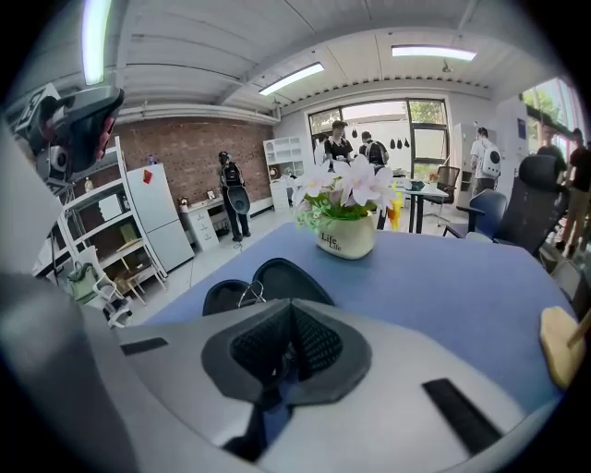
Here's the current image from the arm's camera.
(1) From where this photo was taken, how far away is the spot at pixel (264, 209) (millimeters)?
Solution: 4286
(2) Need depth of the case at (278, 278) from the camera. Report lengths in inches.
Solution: 8.7
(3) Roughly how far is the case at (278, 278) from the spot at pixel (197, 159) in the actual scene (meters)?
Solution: 3.337
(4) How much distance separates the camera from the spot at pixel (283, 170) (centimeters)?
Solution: 404.2
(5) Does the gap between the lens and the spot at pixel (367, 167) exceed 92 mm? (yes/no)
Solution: yes
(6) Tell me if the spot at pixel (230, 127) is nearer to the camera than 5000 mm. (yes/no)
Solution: yes
